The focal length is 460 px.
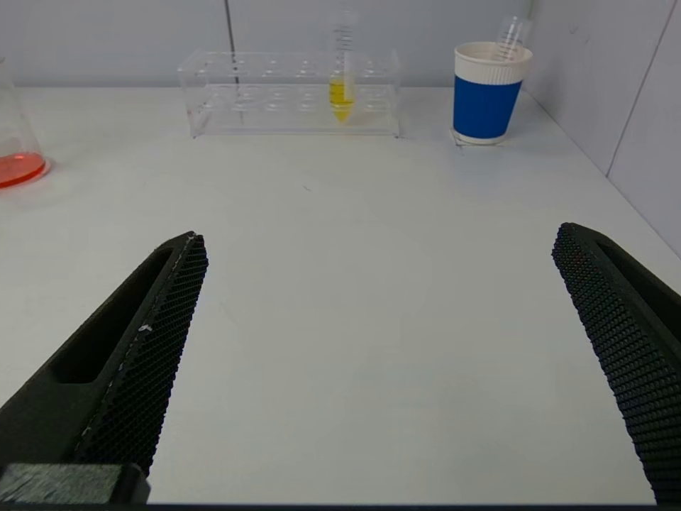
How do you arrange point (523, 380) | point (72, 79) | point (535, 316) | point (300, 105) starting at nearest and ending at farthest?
1. point (523, 380)
2. point (535, 316)
3. point (300, 105)
4. point (72, 79)

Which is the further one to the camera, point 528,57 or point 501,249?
point 528,57

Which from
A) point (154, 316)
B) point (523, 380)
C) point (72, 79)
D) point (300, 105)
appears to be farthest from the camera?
point (72, 79)

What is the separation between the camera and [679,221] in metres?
0.348

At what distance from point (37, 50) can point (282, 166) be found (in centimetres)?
45.6

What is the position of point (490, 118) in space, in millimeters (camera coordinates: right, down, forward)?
(157, -143, 482)

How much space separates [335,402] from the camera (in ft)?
0.823

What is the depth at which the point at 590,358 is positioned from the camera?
273 mm

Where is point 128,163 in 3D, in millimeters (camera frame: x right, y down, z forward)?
(-217, -94, 475)

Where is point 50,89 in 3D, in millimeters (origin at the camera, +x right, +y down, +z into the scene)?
(-416, -238, 663)

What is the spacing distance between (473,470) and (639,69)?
0.374 m

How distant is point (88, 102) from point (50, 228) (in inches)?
12.31

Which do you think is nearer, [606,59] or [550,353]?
[550,353]

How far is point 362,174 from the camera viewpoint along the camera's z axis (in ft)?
1.488

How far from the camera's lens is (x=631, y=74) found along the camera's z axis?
1.332 ft

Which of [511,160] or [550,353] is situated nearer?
[550,353]

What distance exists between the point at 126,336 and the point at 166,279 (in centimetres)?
1.8

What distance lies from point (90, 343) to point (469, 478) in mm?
191

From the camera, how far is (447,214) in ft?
1.305

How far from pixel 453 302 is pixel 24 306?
0.951ft

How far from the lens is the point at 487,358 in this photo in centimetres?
27.4

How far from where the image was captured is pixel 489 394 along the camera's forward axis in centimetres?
25.3

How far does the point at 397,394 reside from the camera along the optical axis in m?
0.255
